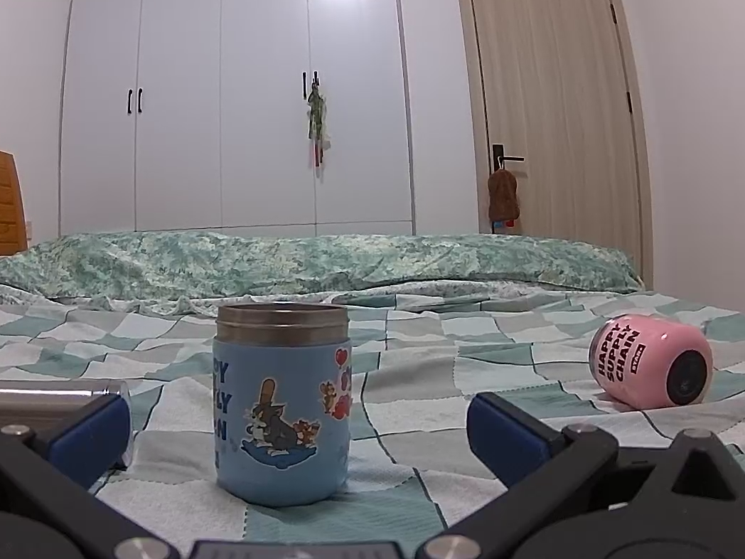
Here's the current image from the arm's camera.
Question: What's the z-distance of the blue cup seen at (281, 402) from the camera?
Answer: 0.268 m

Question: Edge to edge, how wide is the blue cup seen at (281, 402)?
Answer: 0.077 m

